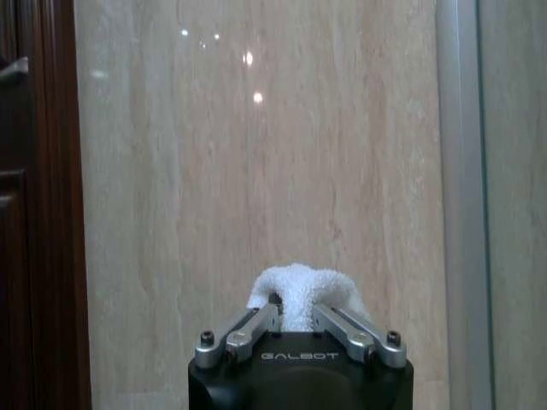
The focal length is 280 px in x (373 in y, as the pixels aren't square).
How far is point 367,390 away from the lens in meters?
0.113

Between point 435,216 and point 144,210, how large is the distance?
40.4cm

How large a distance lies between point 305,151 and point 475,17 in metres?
0.232

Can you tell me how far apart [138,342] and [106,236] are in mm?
124

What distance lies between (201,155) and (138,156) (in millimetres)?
91

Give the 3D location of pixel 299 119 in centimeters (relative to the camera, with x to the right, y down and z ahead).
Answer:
(3.3, -9.4, 38.1)

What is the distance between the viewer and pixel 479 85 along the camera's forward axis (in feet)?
1.070

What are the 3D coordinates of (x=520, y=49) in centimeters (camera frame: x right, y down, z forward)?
(32.2, -15.9, 36.1)

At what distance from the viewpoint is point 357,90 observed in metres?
0.375

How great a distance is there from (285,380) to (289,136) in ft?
0.973

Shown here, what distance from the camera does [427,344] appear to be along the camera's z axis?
375 millimetres

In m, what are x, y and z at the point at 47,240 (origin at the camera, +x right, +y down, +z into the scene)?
(-0.323, 0.032, 0.387)

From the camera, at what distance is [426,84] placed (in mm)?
369

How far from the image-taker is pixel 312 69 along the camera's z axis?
14.91 inches

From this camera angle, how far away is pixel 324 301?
174 millimetres

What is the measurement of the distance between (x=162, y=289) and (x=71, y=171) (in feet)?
0.579

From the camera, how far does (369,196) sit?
0.377 m

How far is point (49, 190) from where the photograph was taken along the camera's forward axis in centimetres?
38.6
